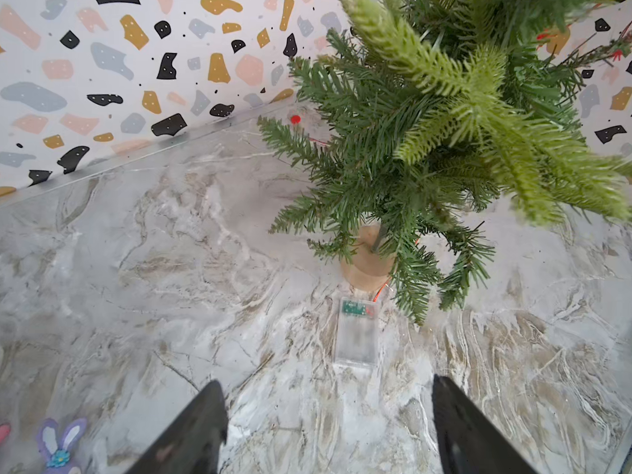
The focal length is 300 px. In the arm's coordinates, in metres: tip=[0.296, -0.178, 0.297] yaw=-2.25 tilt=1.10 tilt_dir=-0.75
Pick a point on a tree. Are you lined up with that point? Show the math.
Tree: pixel (448, 111)
Where the gripper would land, going straight down: (293, 439)
Offset right in the picture: about 0.058 m
Offset up in the picture: about 0.120 m
Picture right, in the arm's axes = (cos(yaw), sin(yaw)) = (cos(-2.25), sin(-2.25)) = (-0.628, -0.778)
Picture up, in the arm's axes = (-sin(yaw), cos(yaw)) = (0.778, -0.628)
Move = offset right * picture right + offset up * picture up = 0.058 * (-0.628, -0.778) + 0.120 * (0.778, -0.628) = (0.057, -0.120) m
Target = tip + move = (0.296, -0.178) + (0.057, -0.120) = (0.353, -0.298) m
Distance to move = sqrt(0.057^2 + (-0.120)^2) = 0.133 m
Lined up (within 0.02 m)? 0.133 >= 0.02, so no
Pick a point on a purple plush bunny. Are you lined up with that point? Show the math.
Purple plush bunny: pixel (55, 447)
Where the gripper would land, going straight down: (293, 439)
Offset right in the picture: about -0.218 m
Offset up in the picture: about -0.009 m
Picture right, in the arm's axes = (cos(yaw), sin(yaw)) = (cos(-2.25), sin(-2.25)) = (-0.628, -0.778)
Picture up, in the arm's axes = (-sin(yaw), cos(yaw)) = (0.778, -0.628)
Move = offset right * picture right + offset up * picture up = -0.218 * (-0.628, -0.778) + (-0.009) * (0.778, -0.628) = (0.130, 0.175) m
Target = tip + move = (0.296, -0.178) + (0.130, 0.175) = (0.426, -0.003) m
Distance to move = sqrt(0.130^2 + 0.175^2) = 0.218 m
Lined up (within 0.02 m)? 0.218 >= 0.02, so no
